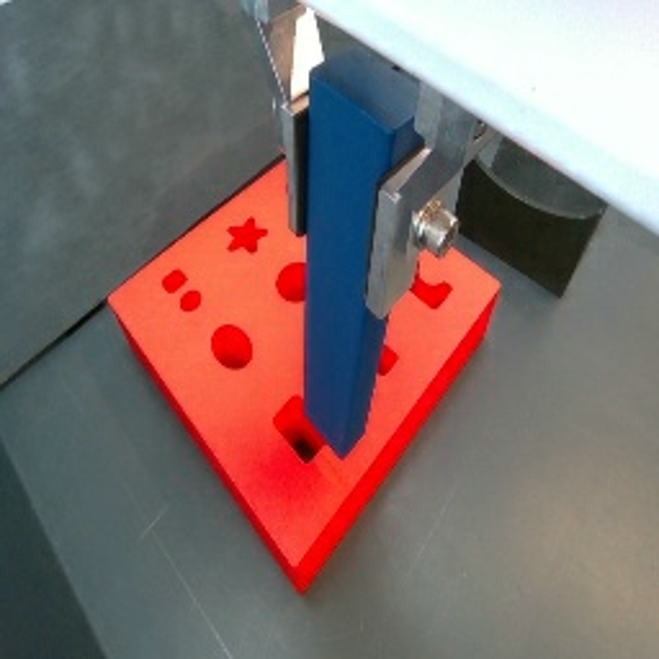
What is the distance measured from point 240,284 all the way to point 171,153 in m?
0.17

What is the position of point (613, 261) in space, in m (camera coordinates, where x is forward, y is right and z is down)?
(0.402, 0.294, -0.054)

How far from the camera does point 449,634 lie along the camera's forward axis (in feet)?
0.82

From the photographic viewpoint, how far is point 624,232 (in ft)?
1.38

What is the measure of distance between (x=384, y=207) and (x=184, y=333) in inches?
9.15

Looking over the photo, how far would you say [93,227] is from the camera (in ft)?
1.27

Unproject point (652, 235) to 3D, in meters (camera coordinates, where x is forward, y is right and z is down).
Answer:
(0.418, 0.346, -0.076)

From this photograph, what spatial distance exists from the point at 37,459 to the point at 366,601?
26.8 centimetres

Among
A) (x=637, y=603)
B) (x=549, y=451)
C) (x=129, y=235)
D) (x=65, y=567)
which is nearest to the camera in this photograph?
(x=637, y=603)

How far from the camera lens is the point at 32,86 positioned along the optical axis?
36.3 cm

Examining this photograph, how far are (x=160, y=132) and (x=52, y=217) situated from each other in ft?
0.40

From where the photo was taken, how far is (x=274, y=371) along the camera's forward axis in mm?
289

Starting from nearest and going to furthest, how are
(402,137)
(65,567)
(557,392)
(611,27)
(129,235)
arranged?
(611,27) → (402,137) → (65,567) → (557,392) → (129,235)

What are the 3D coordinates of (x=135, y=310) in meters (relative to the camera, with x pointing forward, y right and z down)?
(0.322, -0.150, -0.013)

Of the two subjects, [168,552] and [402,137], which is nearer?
[402,137]

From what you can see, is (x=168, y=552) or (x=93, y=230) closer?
(x=168, y=552)

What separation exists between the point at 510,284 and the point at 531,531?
0.600 ft

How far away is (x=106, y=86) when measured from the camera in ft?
1.29

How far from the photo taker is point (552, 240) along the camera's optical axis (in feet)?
1.18

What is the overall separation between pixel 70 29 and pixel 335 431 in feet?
1.27

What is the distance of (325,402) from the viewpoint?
0.22 m

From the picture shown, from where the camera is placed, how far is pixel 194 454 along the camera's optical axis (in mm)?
316

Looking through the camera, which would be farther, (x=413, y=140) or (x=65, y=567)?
(x=65, y=567)
